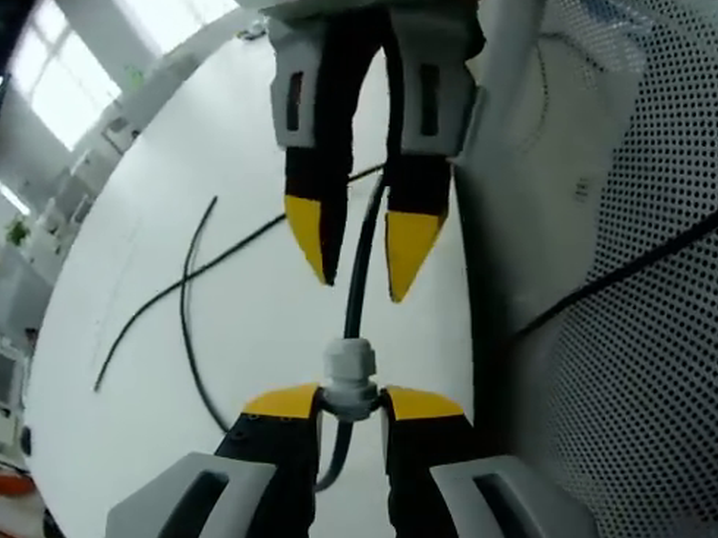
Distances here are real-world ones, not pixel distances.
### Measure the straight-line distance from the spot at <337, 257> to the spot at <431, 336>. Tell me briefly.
About 11.2 cm, straight-line.

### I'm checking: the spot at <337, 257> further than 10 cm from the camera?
yes

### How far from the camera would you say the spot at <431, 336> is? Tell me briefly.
I'd estimate 22.5 cm.

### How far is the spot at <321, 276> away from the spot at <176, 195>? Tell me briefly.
Looks like 49.3 cm.

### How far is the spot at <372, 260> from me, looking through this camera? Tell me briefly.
That's 27.7 cm.

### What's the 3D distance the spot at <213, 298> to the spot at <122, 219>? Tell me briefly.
About 49.8 cm.

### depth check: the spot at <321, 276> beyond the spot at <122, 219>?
no

